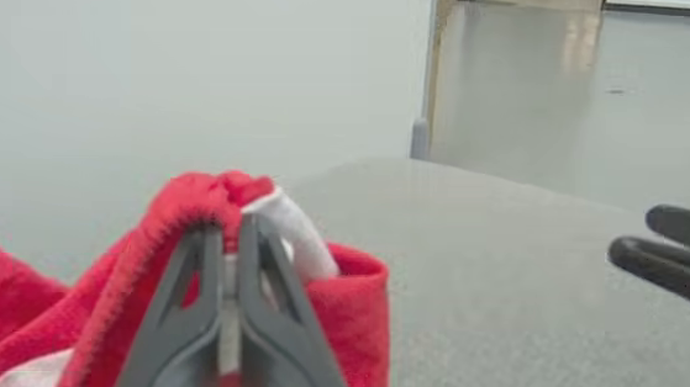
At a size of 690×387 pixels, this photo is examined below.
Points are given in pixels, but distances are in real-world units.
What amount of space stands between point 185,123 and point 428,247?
436 millimetres

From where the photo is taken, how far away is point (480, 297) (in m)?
0.42

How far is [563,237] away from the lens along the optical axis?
0.51m

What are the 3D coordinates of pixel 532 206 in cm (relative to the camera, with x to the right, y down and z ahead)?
(15.7, 1.2, 57.0)

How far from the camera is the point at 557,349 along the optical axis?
37.5 centimetres

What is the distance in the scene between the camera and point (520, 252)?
0.48m

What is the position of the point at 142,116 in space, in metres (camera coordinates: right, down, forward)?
(-0.254, -0.099, 0.735)

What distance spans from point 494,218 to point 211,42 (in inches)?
17.74

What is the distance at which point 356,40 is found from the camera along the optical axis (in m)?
1.03

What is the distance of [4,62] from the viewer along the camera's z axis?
0.58m

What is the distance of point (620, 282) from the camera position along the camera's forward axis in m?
0.45

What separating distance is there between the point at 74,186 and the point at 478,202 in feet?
1.48

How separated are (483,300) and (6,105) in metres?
0.51

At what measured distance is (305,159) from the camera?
1.02 m

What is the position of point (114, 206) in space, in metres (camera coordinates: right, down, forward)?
(-0.293, 0.016, 0.736)

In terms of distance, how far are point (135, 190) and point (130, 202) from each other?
18 mm

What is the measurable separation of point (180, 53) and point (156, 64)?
0.04 meters

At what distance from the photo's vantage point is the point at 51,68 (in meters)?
0.62
